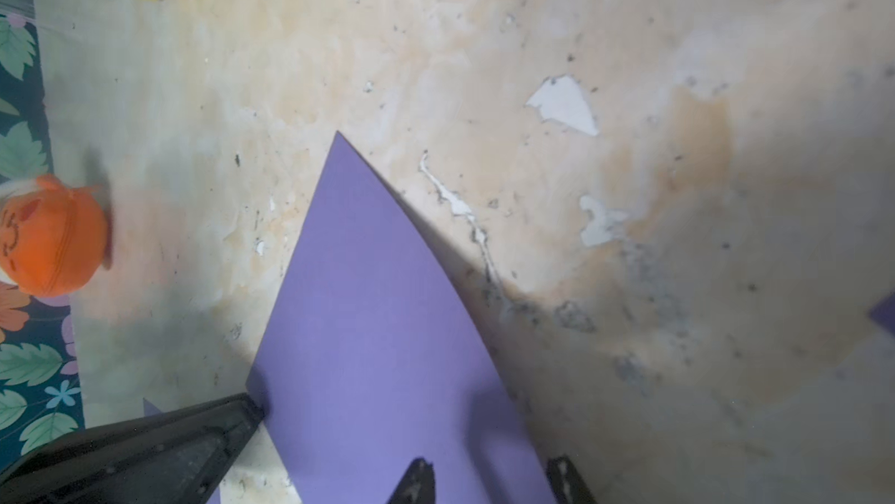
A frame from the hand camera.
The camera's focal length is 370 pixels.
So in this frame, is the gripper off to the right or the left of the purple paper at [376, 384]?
right
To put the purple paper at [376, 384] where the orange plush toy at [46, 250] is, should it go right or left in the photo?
left
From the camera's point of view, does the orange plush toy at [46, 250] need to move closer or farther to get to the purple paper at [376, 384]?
closer
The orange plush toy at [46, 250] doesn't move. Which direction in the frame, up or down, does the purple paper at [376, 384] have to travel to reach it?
up
